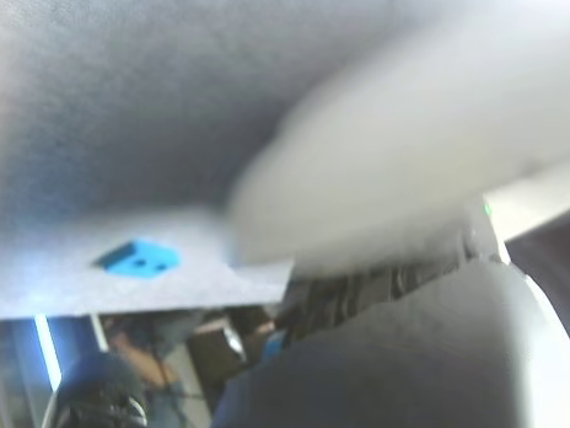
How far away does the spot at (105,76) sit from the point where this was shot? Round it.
That's 12 centimeters.
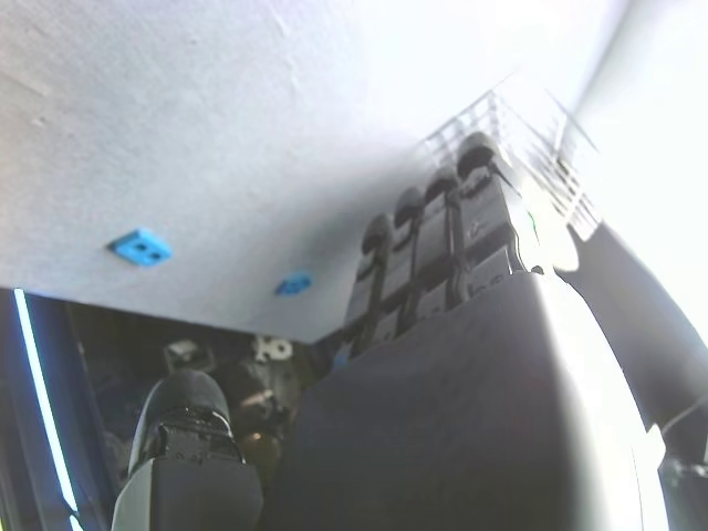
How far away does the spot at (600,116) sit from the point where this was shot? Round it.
That's 50 centimeters.
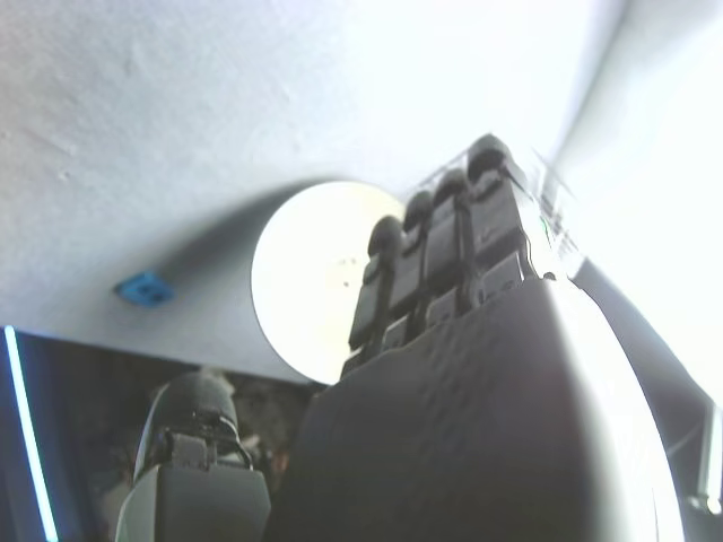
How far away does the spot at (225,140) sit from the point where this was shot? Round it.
That's 25 centimeters.
